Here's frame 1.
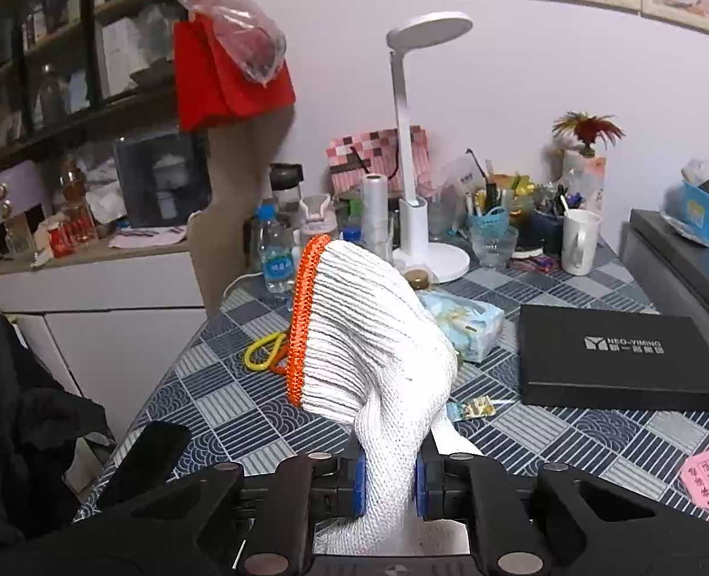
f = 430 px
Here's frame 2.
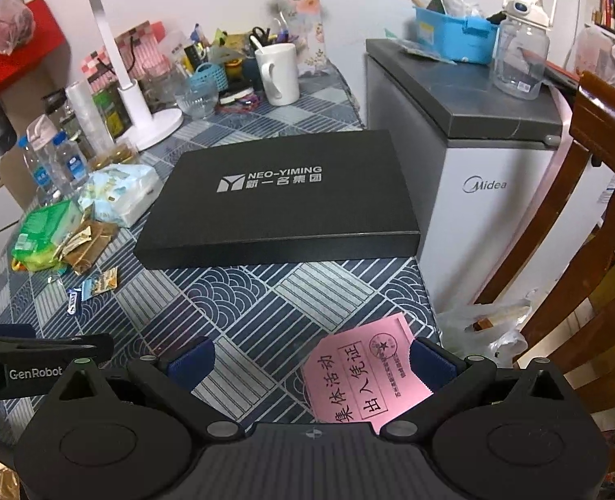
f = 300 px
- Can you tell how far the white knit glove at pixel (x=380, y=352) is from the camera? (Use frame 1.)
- approximately 5.3 inches
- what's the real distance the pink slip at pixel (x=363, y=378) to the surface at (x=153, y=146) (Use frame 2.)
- approximately 23.5 inches
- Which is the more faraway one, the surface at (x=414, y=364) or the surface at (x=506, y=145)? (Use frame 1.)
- the surface at (x=506, y=145)
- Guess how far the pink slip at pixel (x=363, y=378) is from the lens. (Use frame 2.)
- approximately 9.4 inches
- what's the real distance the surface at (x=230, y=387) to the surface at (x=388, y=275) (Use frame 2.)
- approximately 7.3 inches
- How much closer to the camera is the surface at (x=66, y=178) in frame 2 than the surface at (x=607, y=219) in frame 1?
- 22.9 inches
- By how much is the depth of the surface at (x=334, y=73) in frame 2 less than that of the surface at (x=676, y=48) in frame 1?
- 4.1 inches
